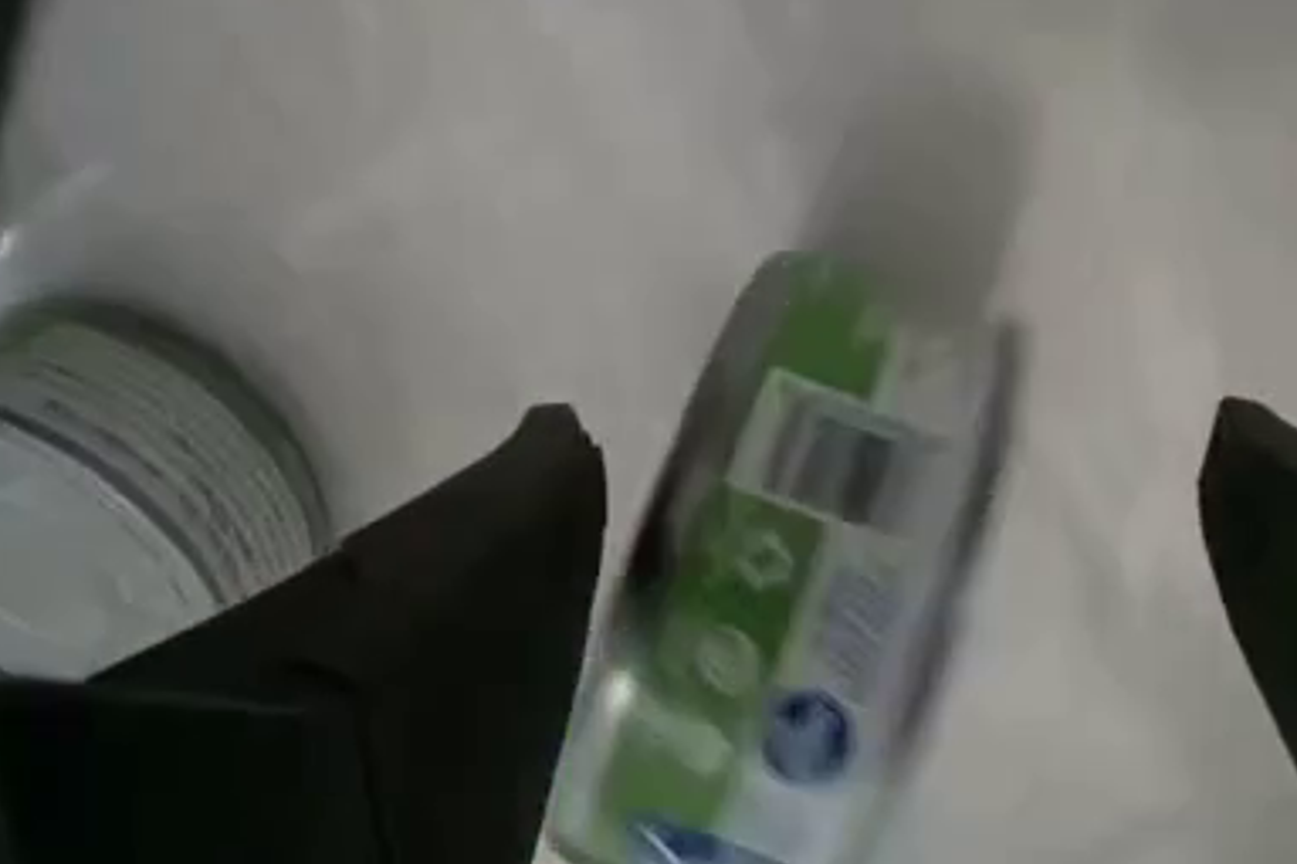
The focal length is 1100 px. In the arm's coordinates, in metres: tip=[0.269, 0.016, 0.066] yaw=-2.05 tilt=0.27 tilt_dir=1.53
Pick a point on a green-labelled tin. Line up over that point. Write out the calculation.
Green-labelled tin: pixel (790, 570)
Where the gripper would land: (901, 467)
Offset right in the image: about -0.008 m
Offset up in the image: about -0.003 m
Image right, in the arm's axes = (cos(yaw), sin(yaw)) = (cos(-2.05), sin(-2.05)) = (-0.461, -0.887)
Image up, in the arm's axes = (-sin(yaw), cos(yaw)) = (0.887, -0.461)
Move = offset right * image right + offset up * image up = -0.008 * (-0.461, -0.887) + (-0.003) * (0.887, -0.461) = (0.001, 0.008) m
Target = tip + move = (0.269, 0.016) + (0.001, 0.008) = (0.270, 0.024) m
Distance to move = sqrt(0.001^2 + 0.008^2) = 0.008 m
Lined up already (within 0.02 m)? 0.008 < 0.02, so yes
